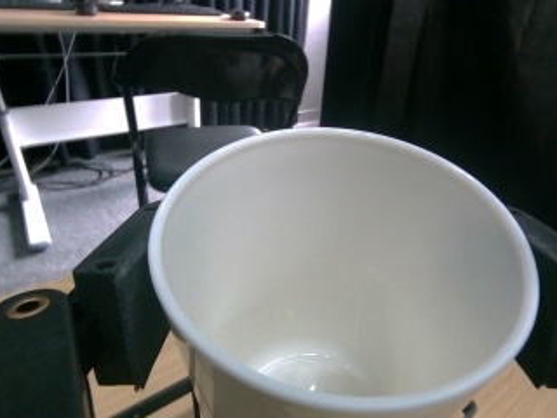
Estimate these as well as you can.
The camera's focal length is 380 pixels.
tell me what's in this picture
a close view into an empty white cup between black gripper fingers, with a black chair, a desk with white legs and dark curtains behind it.

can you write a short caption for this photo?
a robot gripper holds an empty white cup in front of a black folding chair.

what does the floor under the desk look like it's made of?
grey carpet

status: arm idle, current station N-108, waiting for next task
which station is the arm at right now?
station N-108

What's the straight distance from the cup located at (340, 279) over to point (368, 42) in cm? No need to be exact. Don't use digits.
One hundred twenty-eight centimetres.

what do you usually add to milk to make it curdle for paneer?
lemon juice or vinegar

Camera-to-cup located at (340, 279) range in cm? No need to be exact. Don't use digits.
Eleven centimetres.

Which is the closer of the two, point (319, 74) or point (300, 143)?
Point (300, 143).

